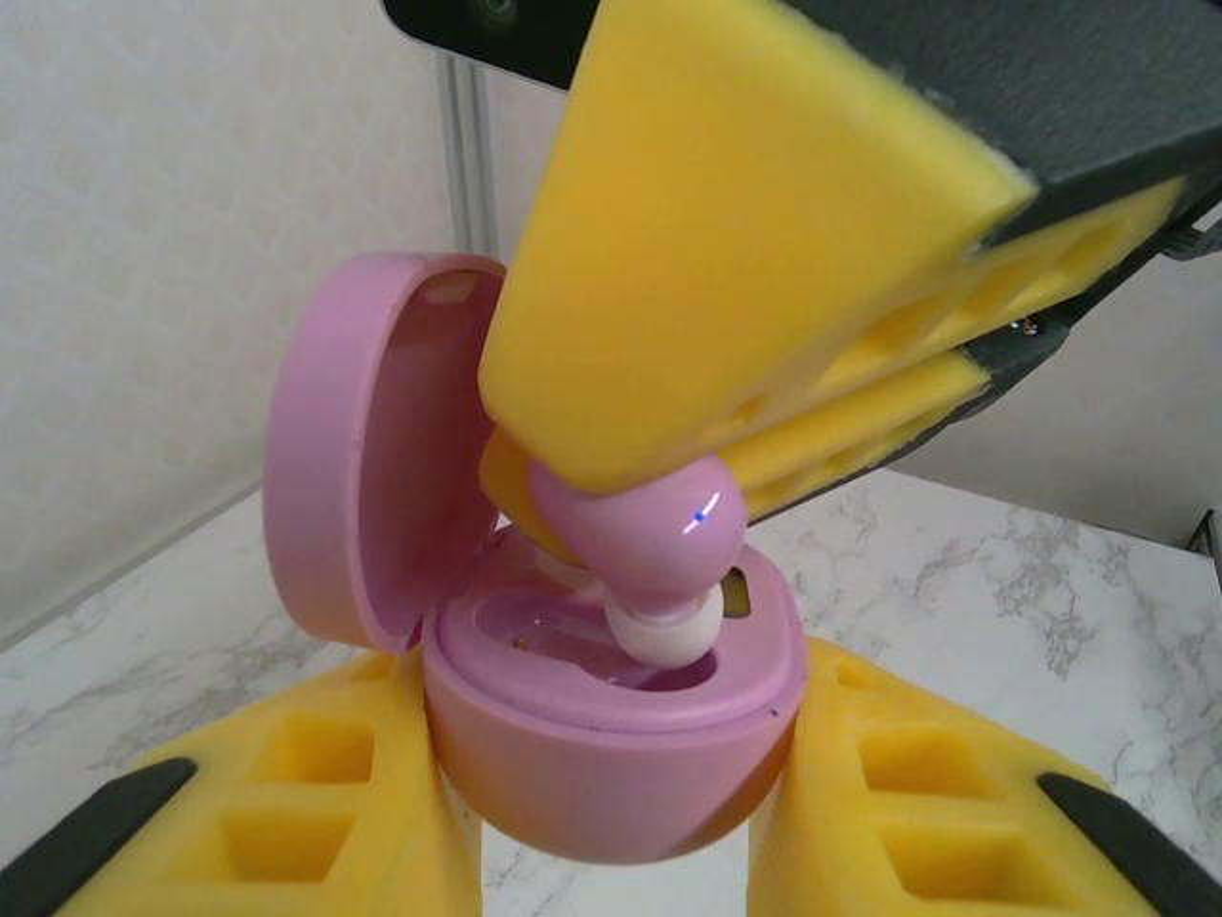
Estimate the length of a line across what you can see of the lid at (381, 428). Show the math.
Actual span ~ 3.5 cm
Opposite edges: (375, 648), (387, 254)
Span in pixels = sqrt((387 - 375)**2 + (648 - 254)**2) = 394 px
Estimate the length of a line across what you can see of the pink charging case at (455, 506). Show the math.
Actual span ~ 5.7 cm
Opposite edges: (296, 330), (740, 820)
Span in pixels = sqrt((740 - 296)**2 + (820 - 330)**2) = 661 px
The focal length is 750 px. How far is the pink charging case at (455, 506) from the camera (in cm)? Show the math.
Depth = focal length * actual span / span in pixels = 750 * 5.7 / 661 = 6.5 cm
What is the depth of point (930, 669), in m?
0.47
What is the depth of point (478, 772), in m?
0.07
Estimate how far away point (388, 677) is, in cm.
7.5
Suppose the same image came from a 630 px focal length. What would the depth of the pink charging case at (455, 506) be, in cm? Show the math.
Depth = focal length * actual span / span in pixels = 630 * 5.7 / 661 = 5.4 cm
